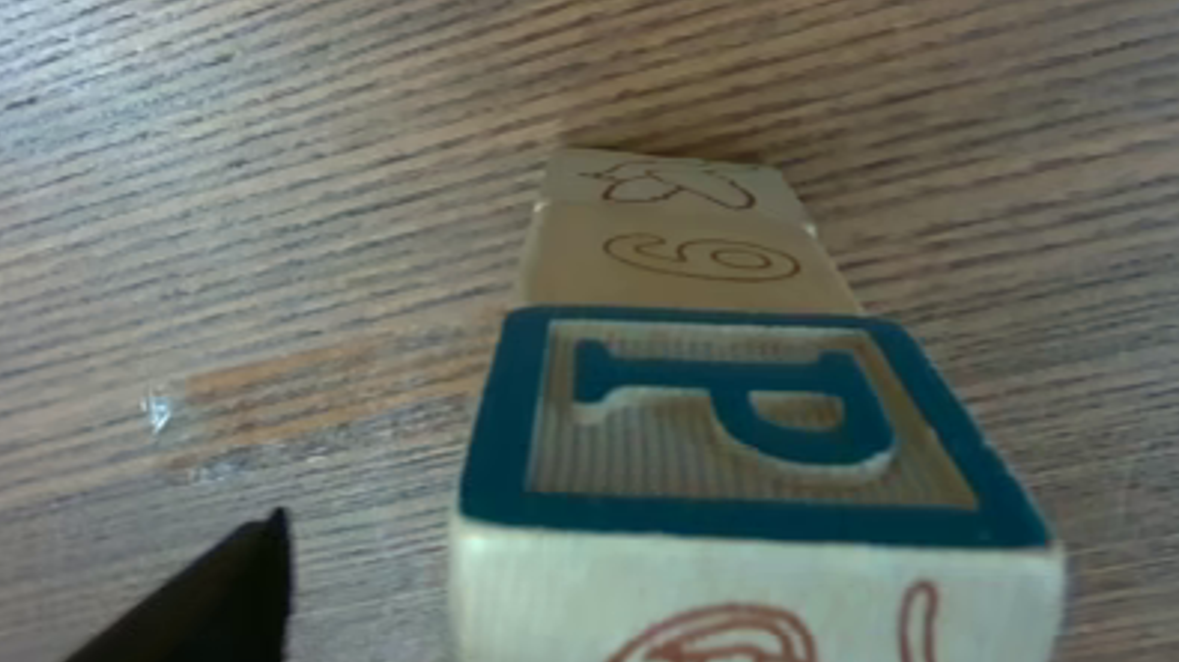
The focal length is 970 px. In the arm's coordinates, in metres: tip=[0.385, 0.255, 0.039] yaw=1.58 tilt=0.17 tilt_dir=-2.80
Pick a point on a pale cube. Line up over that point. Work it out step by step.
Pale cube: at (676, 225)
Where the gripper would land: (577, 367)
Gap right in the image ~ 0.011 m
Gap up in the image ~ 0.032 m
Image right, in the arm's axes = (cos(yaw), sin(yaw)) = (cos(1.58), sin(1.58)) = (-0.009, 1.000)
Image up, in the arm's axes = (-sin(yaw), cos(yaw)) = (-1.000, -0.009)
Move = gap right * image right + gap up * image up = 0.011 * (-0.009, 1.000) + 0.032 * (-1.000, -0.009) = (-0.032, 0.011) m
Target = tip + move = (0.385, 0.255) + (-0.032, 0.011) = (0.353, 0.266) m
Length of the move = sqrt((-0.032)**2 + 0.011**2) = 0.034 m
Lined up to begin with (within 0.02 m)? 0.034 >= 0.02, so no
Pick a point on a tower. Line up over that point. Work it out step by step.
Tower: at (702, 329)
Where the gripper would land: (577, 367)
Gap right in the image ~ 0.011 m
Gap up in the image ~ 0.034 m
Image right, in the arm's axes = (cos(yaw), sin(yaw)) = (cos(1.58), sin(1.58)) = (-0.009, 1.000)
Image up, in the arm's axes = (-sin(yaw), cos(yaw)) = (-1.000, -0.009)
Move = gap right * image right + gap up * image up = 0.011 * (-0.009, 1.000) + 0.034 * (-1.000, -0.009) = (-0.034, 0.011) m
Target = tip + move = (0.385, 0.255) + (-0.034, 0.011) = (0.351, 0.266) m
Length of the move = sqrt((-0.034)**2 + 0.011**2) = 0.036 m
Lined up to begin with (within 0.02 m)? 0.036 >= 0.02, so no
